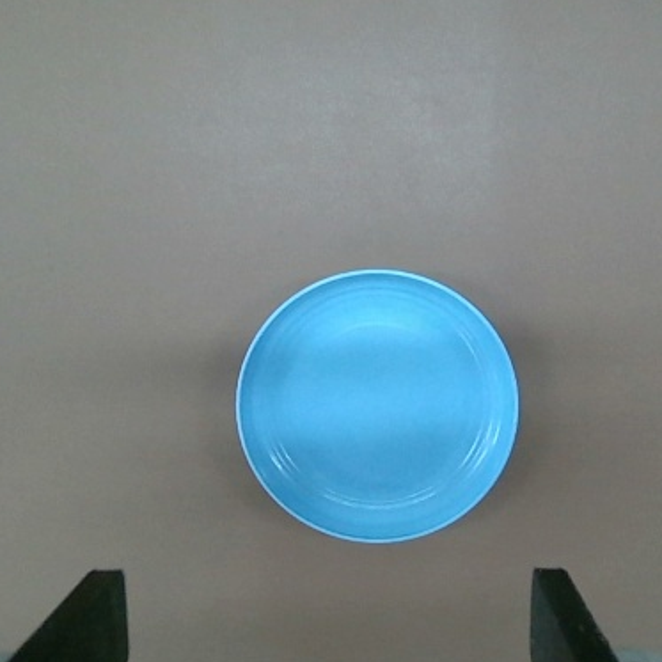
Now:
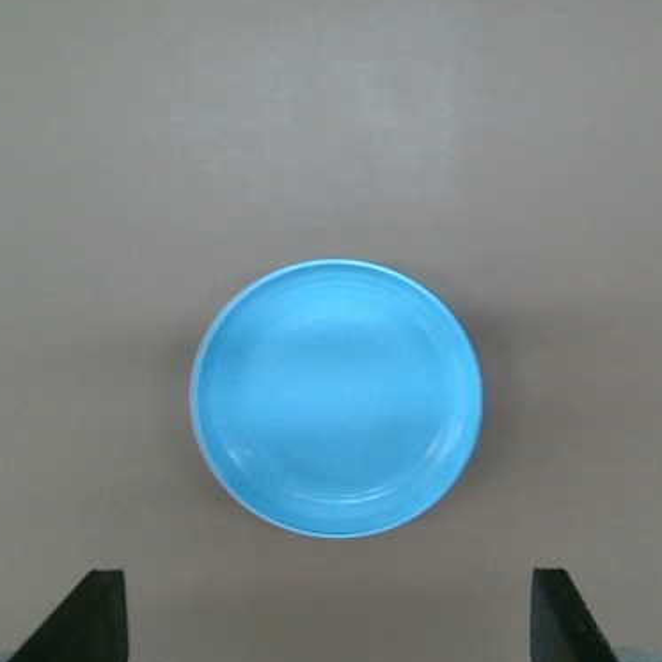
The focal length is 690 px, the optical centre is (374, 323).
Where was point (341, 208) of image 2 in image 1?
[383, 220]
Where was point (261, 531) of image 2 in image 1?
[300, 536]
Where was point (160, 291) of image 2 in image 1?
[206, 300]
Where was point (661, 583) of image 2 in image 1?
out of view
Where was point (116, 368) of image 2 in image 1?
[162, 374]
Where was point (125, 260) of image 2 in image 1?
[173, 269]
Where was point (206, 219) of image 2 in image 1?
[252, 230]
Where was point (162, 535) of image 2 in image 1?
[203, 538]
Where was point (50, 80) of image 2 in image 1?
[105, 96]
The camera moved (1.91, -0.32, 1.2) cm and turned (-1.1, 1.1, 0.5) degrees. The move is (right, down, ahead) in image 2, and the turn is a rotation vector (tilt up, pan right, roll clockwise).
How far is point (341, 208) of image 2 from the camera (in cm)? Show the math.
Match in image 1: (383, 220)
Lens distortion: small
With the camera's turn undone = (383, 220) rotated by (1.1, -1.1, -0.5) degrees = (369, 206)
Shift in x = 369 - 341 = 28 px
Pixels from centre = 369 - 374 = -5 px
Depth = (focal length × move right - pixels from centre × move ahead) / shift = (690 × 1.91 - (-5) × 1.2) / 28 = (1317.9 - (-6)) / 28 = 1323.9 / 28 = 47.3 cm
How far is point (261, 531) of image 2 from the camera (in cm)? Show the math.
Match in image 1: (300, 536)
Lens distortion: small
With the camera's turn undone = (300, 536) rotated by (1.1, -1.1, -0.5) degrees = (289, 523)
Shift in x = 289 - 261 = 28 px
Pixels from centre = 289 - 374 = -85 px
Depth = (focal length × move right - pixels from centre × move ahead) / shift = (690 × 1.91 - (-85) × 1.2) / 28 = (1317.9 - (-102)) / 28 = 1419.9 / 28 = 50.7 cm
